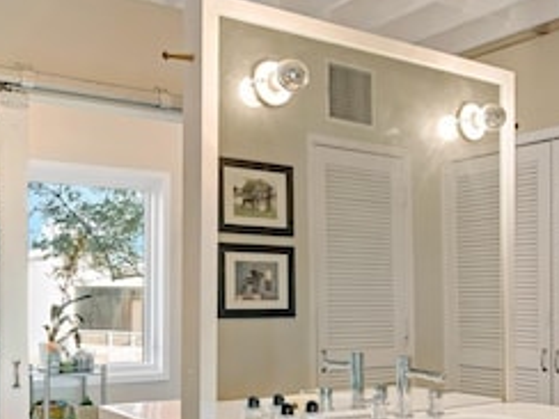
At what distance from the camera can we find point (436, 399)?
7.57 ft

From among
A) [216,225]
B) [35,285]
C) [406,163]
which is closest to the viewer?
[216,225]

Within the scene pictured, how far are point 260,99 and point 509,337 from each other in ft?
4.08

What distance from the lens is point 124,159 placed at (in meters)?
4.82

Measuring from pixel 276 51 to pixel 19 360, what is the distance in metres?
1.91

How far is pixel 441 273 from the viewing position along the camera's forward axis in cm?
247

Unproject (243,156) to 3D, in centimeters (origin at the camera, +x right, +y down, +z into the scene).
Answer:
(-9, -14, 211)

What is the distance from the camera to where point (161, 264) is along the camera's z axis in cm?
498

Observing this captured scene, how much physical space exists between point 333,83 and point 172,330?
9.71 feet

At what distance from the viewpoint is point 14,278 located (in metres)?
3.28

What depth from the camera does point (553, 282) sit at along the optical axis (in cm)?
368

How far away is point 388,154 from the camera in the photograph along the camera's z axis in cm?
241

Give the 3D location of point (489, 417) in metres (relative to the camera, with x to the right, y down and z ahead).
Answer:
(0.63, 0.63, 2.16)

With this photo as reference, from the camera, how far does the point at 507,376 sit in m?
2.55

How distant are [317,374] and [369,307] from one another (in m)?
0.27

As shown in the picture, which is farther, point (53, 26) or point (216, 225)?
point (53, 26)

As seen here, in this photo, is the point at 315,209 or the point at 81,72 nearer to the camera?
the point at 315,209

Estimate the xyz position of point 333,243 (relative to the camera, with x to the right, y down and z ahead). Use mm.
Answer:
(166, 110, 2266)

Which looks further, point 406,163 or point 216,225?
point 406,163

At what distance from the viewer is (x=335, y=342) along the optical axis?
222 centimetres

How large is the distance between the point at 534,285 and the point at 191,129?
93.7 inches

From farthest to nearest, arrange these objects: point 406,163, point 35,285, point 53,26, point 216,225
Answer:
point 35,285
point 53,26
point 406,163
point 216,225

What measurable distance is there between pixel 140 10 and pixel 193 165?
199 cm
